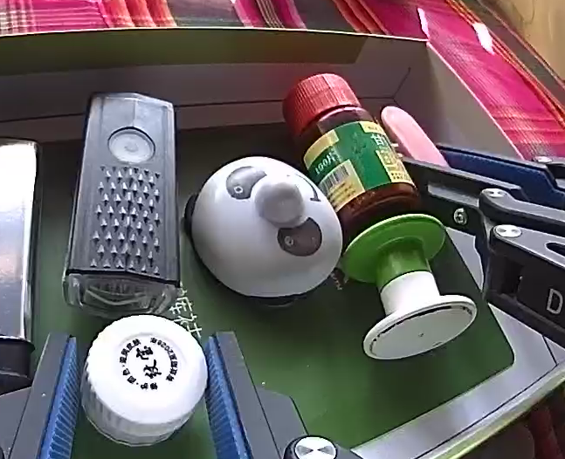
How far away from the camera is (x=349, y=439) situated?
0.465 feet

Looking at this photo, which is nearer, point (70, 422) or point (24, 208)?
point (70, 422)

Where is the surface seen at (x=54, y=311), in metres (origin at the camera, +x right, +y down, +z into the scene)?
(-0.058, 0.022, 0.129)

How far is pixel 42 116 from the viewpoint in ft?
0.523

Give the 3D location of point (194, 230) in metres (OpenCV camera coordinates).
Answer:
(-0.026, 0.000, 0.155)

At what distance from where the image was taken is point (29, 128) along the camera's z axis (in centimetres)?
15.7

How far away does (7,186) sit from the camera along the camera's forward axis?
5.29 inches

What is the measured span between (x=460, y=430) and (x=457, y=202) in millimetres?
70

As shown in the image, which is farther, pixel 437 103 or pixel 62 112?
pixel 437 103

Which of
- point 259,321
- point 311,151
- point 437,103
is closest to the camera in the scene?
point 259,321

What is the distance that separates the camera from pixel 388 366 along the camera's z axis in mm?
161

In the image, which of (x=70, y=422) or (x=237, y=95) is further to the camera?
(x=237, y=95)

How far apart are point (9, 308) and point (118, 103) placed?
0.227 feet

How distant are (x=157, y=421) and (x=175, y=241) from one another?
4.5cm

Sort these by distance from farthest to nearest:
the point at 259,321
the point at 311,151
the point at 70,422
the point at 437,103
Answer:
the point at 437,103 > the point at 311,151 > the point at 259,321 > the point at 70,422

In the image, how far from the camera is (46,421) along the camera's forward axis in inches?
3.24

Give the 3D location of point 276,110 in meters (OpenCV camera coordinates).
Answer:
(-0.001, -0.046, 0.208)

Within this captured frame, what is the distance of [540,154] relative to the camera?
29.4 centimetres

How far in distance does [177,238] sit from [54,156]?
57 millimetres

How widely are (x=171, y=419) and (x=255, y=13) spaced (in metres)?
0.217

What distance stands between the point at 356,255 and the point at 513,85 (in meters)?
0.252

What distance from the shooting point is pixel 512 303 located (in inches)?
4.76

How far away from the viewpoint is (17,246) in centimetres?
12.5
